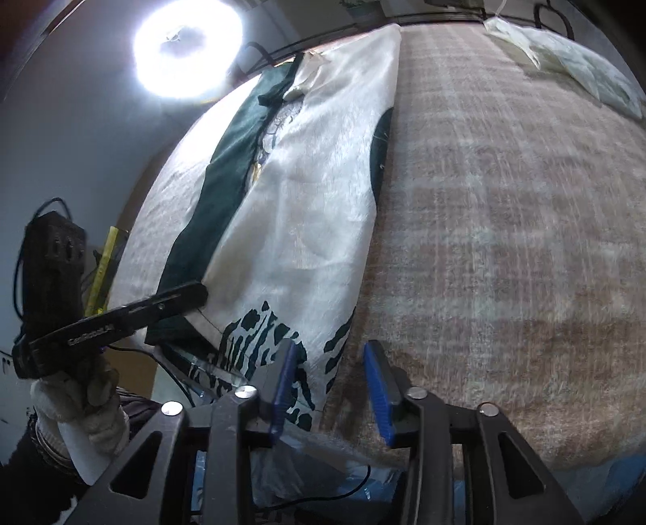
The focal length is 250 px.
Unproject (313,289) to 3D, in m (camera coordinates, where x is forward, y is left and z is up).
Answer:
(0.139, 0.006, -0.006)

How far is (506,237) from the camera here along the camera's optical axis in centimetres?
10.8

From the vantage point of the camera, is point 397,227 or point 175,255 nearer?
point 397,227

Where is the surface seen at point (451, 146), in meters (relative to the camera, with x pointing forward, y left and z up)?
(0.138, -0.087, 0.091)

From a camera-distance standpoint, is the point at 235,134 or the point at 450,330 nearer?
the point at 450,330

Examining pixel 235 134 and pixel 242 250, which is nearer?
pixel 242 250

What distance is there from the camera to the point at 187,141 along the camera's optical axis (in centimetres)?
47.9

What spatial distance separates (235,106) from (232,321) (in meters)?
0.450

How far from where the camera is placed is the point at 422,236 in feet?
0.432

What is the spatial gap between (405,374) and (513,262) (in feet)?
0.269

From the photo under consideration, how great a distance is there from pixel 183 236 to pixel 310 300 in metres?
0.192

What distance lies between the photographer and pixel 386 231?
143 millimetres

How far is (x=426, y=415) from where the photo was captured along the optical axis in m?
0.064

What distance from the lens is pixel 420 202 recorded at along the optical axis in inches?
5.44

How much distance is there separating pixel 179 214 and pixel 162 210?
103mm

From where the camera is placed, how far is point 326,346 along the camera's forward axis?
124mm

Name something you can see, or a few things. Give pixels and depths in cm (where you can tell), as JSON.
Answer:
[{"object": "ring light", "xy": [188, 45]}, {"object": "garment", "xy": [307, 194], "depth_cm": 17.0}, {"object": "plaid blanket", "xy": [505, 202], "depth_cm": 11.2}]

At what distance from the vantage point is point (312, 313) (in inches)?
5.28
